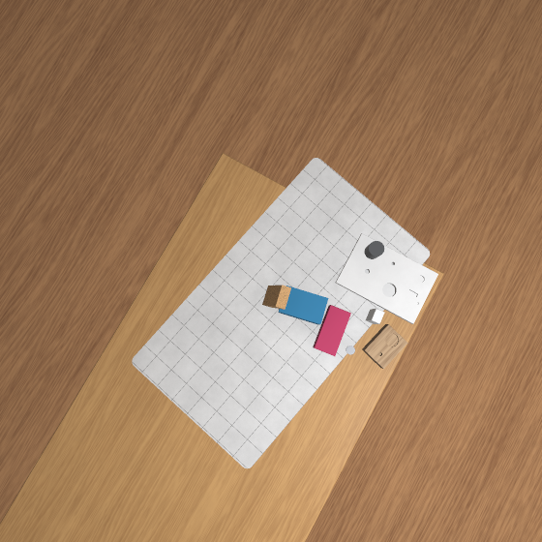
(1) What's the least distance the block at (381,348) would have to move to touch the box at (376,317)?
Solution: 0.018 meters
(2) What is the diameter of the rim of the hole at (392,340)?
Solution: 0.027 meters
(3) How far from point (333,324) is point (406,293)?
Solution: 0.172 meters
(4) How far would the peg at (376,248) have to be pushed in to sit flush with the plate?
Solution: 0.042 meters
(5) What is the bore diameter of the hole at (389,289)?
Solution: 0.030 meters
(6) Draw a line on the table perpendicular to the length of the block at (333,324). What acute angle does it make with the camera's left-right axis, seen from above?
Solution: 20°
